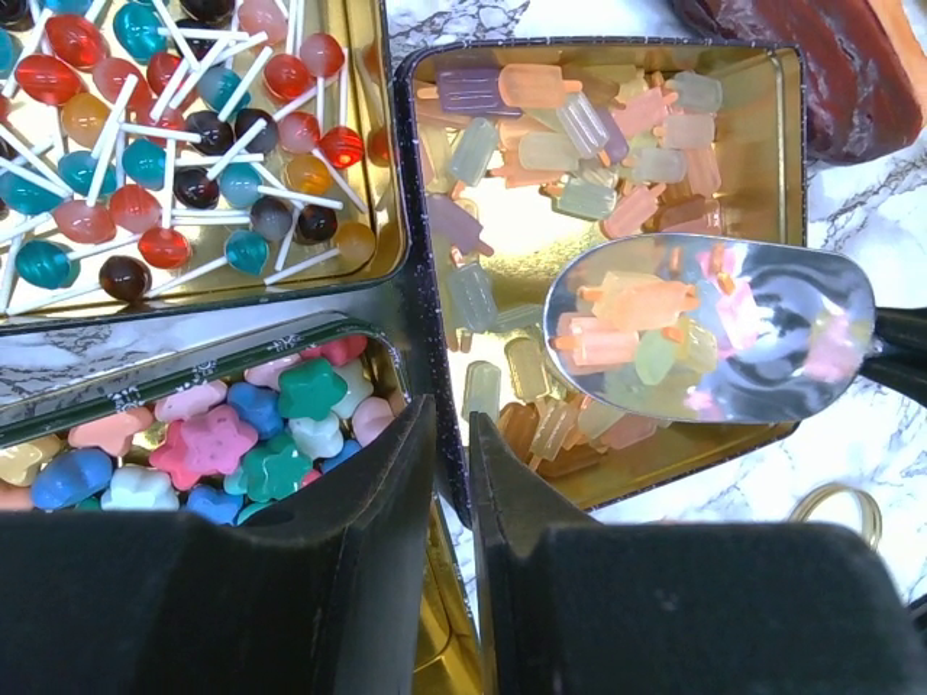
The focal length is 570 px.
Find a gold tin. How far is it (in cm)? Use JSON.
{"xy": [536, 239], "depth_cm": 24.7}
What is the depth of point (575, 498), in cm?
23.0
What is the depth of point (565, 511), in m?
0.083
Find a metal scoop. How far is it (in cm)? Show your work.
Pixel: (681, 326)
Opposite edges: (735, 239), (735, 422)
Span in the image = 422 − 239 = 183 px
Actual span ≈ 6.0 cm
Depth = focal length × actual span ÷ span in the image = 570 × 6.0 ÷ 183 = 18.7 cm
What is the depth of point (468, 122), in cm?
21.8
